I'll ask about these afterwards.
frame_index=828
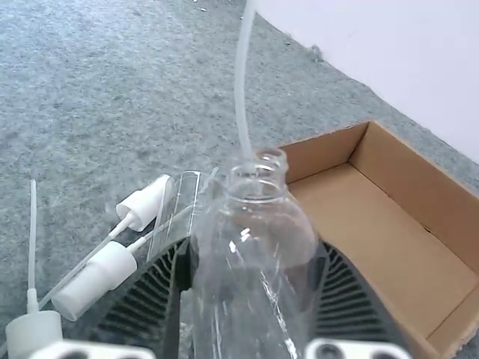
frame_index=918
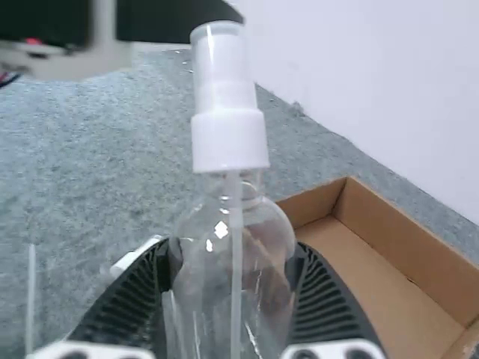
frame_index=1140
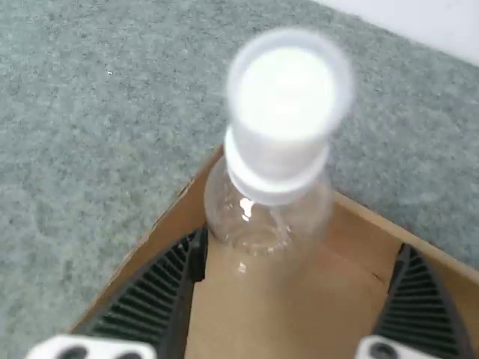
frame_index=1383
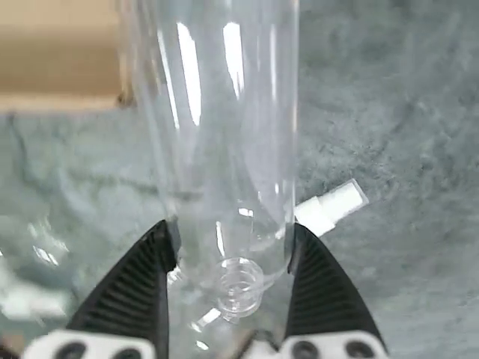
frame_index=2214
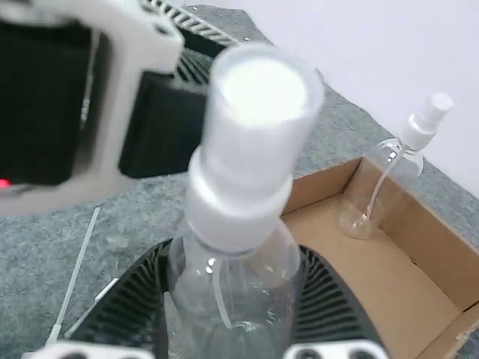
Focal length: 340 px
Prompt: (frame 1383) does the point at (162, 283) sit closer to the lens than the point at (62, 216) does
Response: Yes.

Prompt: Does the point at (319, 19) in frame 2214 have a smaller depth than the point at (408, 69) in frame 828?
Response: No.

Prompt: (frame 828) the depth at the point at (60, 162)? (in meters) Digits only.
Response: 0.246

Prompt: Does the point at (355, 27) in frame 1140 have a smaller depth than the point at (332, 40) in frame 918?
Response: Yes.

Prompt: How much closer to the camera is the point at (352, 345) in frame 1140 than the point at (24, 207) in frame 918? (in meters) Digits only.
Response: 0.091

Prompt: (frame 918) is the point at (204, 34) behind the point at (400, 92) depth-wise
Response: No.

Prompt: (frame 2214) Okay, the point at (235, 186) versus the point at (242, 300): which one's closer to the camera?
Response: point at (235, 186)

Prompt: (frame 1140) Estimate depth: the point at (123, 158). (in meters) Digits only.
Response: 0.267

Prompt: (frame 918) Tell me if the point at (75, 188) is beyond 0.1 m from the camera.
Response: Yes.

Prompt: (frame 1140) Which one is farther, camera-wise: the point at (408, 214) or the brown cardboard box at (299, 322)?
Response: point at (408, 214)

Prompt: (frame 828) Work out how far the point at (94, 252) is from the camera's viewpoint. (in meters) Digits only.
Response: 0.196

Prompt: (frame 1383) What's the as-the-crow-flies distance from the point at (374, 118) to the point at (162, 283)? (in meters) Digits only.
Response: 0.154

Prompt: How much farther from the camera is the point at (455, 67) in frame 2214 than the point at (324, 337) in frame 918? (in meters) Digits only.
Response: 0.335

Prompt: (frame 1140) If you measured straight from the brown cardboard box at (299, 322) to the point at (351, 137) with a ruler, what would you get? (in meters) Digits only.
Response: 0.140

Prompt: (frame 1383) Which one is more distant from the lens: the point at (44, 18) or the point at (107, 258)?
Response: point at (107, 258)

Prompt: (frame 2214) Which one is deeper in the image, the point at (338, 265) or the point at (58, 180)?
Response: point at (338, 265)

